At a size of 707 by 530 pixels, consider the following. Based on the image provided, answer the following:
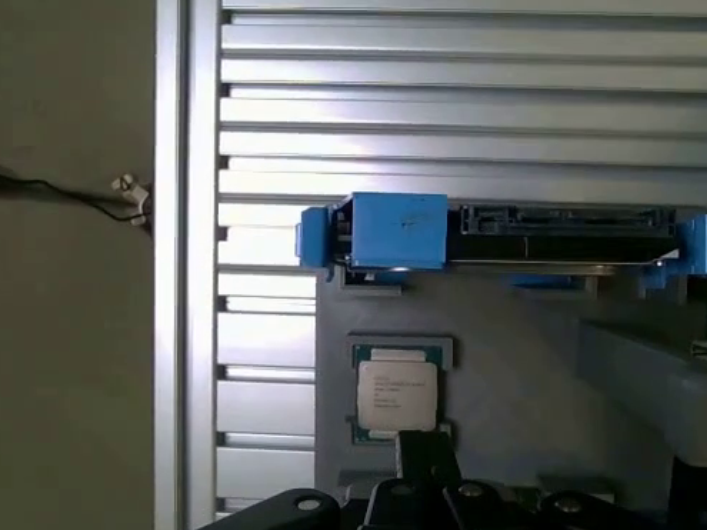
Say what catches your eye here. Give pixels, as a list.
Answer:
- thin black cable (52, 190)

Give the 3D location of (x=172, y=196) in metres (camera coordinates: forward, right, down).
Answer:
(0.316, -0.100, -0.038)

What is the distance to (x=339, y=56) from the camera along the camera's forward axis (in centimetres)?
31.1

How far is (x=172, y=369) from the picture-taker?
0.32m

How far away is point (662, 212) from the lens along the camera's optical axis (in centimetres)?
15.1

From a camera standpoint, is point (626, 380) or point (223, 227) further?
point (223, 227)

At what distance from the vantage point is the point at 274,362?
0.32 meters

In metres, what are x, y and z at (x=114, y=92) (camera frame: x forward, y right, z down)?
(1.181, -0.487, -0.353)

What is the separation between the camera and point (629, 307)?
29.1 cm

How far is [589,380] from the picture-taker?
27.6cm

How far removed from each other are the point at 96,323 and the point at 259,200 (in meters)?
1.00

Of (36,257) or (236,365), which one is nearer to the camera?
(236,365)

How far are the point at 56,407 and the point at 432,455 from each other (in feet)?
4.16

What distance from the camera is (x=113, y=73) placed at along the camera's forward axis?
3.877ft

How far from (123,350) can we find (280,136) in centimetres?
99.7

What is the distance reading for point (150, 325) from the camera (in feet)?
3.85

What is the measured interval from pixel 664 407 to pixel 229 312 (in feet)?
0.74

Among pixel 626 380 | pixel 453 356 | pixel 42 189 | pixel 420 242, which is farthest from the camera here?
pixel 42 189
